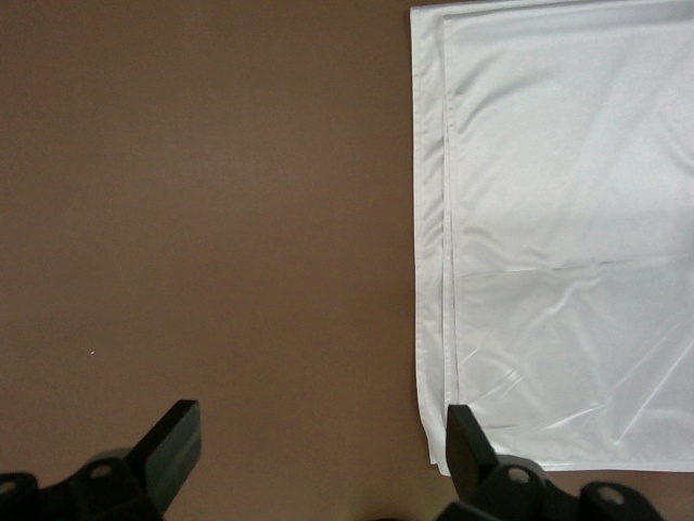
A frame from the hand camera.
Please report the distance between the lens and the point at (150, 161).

60.6 cm.

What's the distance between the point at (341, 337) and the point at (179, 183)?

32.9 cm.

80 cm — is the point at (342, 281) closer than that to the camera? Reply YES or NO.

YES.

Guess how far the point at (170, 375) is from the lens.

66.7 cm.

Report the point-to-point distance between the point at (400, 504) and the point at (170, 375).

43.3 cm.

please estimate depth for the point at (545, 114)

57.4 cm.

